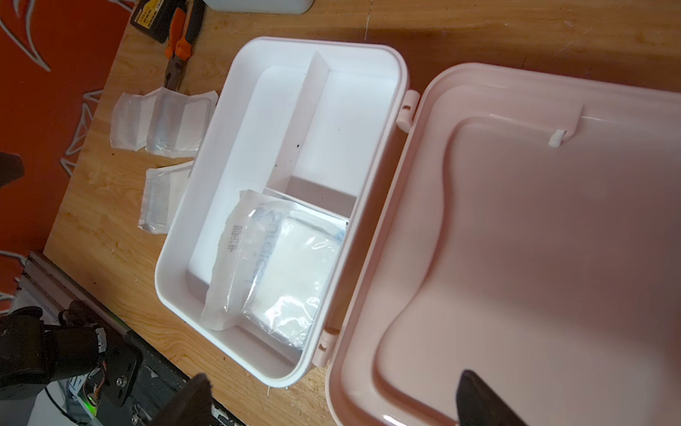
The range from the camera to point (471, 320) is 181 mm.
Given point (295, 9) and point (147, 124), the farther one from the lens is point (147, 124).
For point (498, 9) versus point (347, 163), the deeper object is point (498, 9).
